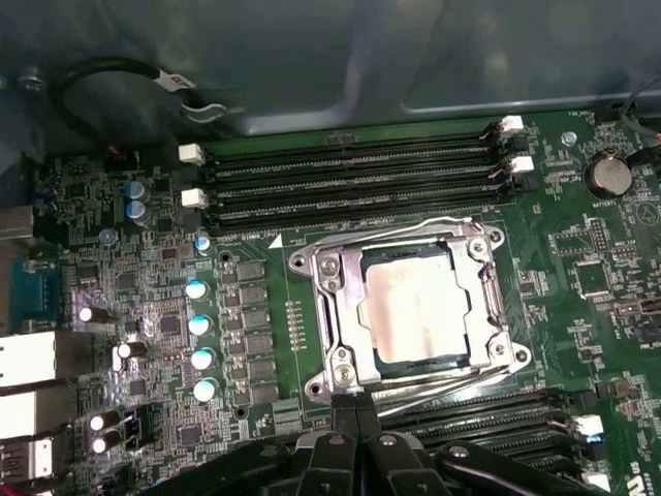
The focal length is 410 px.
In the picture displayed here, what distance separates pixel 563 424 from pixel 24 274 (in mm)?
232

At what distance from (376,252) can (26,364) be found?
0.455ft

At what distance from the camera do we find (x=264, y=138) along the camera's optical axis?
0.195 m

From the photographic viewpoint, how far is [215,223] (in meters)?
0.171

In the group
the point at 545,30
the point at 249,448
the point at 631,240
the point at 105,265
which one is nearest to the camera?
the point at 249,448

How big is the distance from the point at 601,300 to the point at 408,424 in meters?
0.111

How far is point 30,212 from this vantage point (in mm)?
154

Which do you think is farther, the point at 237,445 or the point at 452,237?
the point at 452,237

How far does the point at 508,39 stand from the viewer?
0.507ft

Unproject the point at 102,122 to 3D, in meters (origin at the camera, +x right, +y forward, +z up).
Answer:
(-0.092, 0.165, 0.053)

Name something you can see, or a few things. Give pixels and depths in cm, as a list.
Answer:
- cpu cover (345, 310): 17.7 cm

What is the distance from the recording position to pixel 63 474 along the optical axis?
15.2cm

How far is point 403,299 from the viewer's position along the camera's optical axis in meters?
0.178

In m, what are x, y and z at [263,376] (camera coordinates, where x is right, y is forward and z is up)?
(-0.026, 0.167, -0.051)

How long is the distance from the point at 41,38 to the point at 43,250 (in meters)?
0.088

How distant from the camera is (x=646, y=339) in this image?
19.2 cm

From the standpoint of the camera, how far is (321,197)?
18.9 centimetres

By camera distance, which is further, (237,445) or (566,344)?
(566,344)
